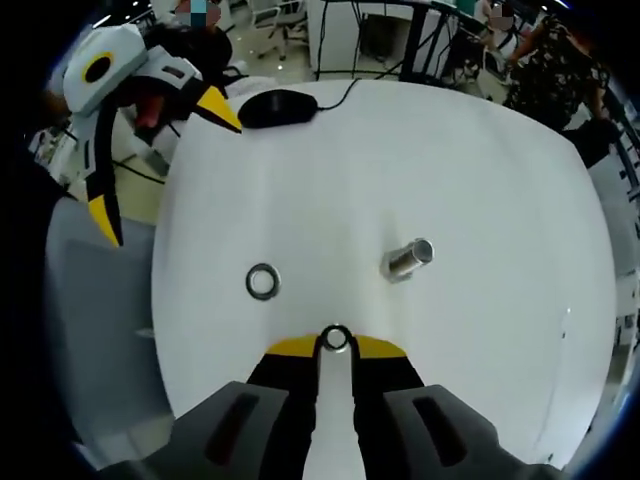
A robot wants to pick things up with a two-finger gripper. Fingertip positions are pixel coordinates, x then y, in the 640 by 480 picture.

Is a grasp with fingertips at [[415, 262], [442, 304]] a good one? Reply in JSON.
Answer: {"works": false, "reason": "finger_hits_object"}

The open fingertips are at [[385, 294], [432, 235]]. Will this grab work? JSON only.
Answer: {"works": true}

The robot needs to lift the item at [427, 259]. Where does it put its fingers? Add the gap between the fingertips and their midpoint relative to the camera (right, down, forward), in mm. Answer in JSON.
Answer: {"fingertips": [[386, 232], [430, 286]], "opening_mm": 56, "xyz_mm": [64, 11, 159]}

